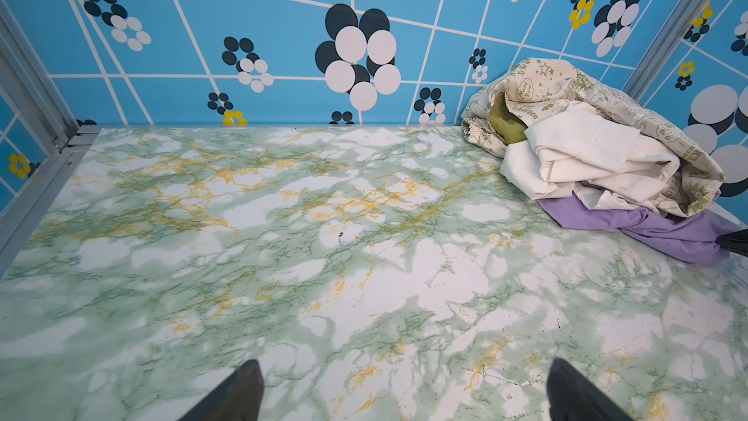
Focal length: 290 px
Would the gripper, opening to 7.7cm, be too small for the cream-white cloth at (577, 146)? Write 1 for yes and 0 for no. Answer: 1
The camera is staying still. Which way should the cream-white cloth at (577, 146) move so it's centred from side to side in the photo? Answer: left
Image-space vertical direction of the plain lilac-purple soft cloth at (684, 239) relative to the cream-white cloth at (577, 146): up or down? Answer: down
